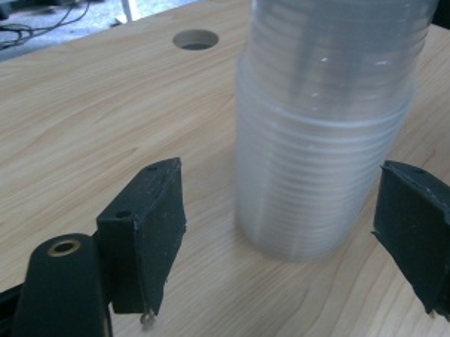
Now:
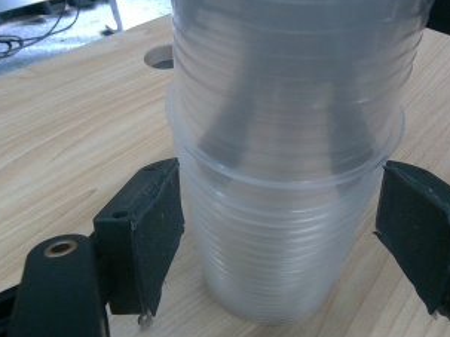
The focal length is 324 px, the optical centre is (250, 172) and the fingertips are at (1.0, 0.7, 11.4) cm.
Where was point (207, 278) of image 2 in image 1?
[242, 218]
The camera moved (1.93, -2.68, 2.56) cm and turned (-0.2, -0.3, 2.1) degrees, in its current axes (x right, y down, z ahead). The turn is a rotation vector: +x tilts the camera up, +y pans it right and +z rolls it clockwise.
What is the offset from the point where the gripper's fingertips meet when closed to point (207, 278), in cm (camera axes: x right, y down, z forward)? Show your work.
In image 1: (242, 218)
Lens distortion: small
With the camera's turn undone = (242, 218) rotated by (0.2, 0.3, -2.1) degrees = (245, 217)
Parallax in y = 217 - 278 = -61 px
Pixels from centre = 217 - 172 = 45 px
Depth = (focal length * move down - pixels from centre * move ahead) / parallax = (324 * (-2.68) - 45 * 2.56) / (-61) = (-868.32 - 115.2) / (-61) = -983.52 / (-61) = 16.1 cm
Right of the camera = (x - centre x) * depth / focal length = (207 - 250) * 16.1 / 324 = -2.1 cm
Down from the camera = (y - centre y) * depth / focal length = (278 - 172) * 16.1 / 324 = 5.3 cm
Offset = (right, down, depth) - fingertips = (-2.1, 5.3, 16.1) - (1.0, 0.7, 11.4) = (-3.1, 4.6, 4.7) cm
Would the fingertips close on that exact spot? no
